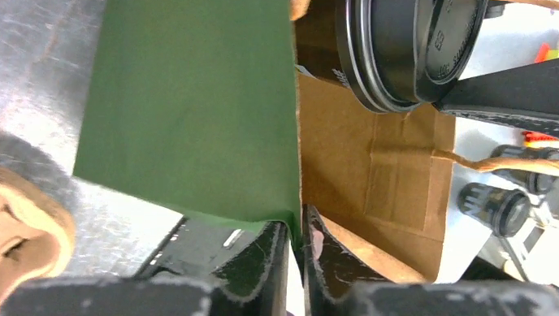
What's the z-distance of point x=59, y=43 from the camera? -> Depth: 32.0 cm.
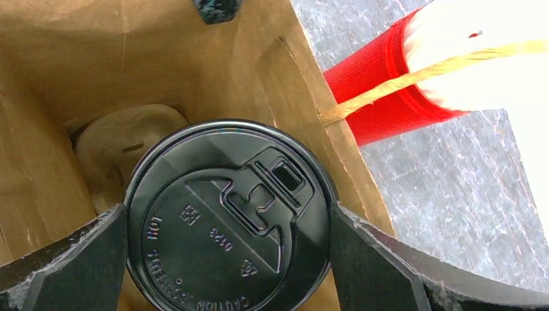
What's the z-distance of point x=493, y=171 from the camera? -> Depth: 60.2 cm.
